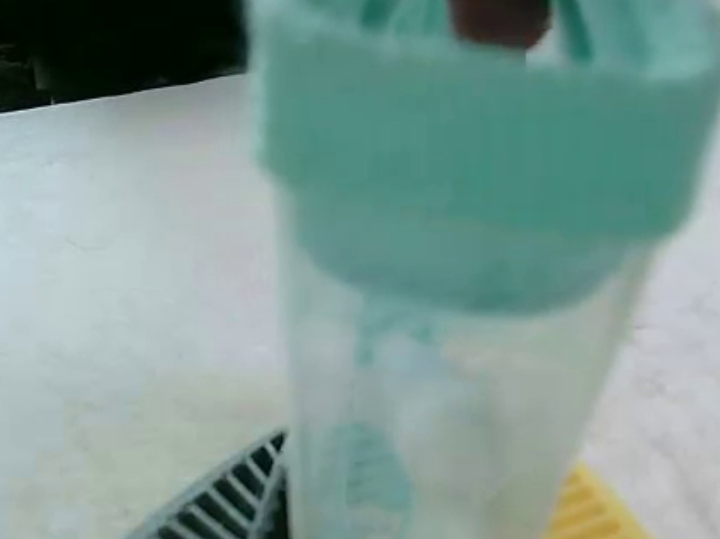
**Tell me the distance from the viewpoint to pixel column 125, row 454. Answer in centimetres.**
28.0

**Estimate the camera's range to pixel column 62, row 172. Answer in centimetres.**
41.6

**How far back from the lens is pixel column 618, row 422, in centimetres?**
27.5

